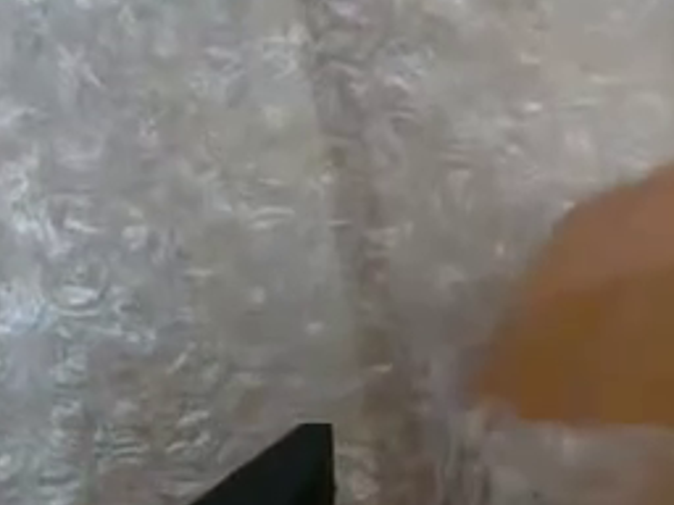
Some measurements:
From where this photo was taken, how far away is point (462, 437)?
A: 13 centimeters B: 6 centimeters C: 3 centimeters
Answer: A
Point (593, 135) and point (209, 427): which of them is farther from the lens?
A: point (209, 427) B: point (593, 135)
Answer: B
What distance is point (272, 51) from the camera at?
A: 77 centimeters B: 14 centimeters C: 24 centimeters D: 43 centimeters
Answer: B
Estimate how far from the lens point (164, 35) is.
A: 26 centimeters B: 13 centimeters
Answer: B
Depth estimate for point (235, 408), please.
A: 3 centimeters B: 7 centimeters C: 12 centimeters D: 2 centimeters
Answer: C
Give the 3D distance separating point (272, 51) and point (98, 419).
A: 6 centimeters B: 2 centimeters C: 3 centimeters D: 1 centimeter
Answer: A
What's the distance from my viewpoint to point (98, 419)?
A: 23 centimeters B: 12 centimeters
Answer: B
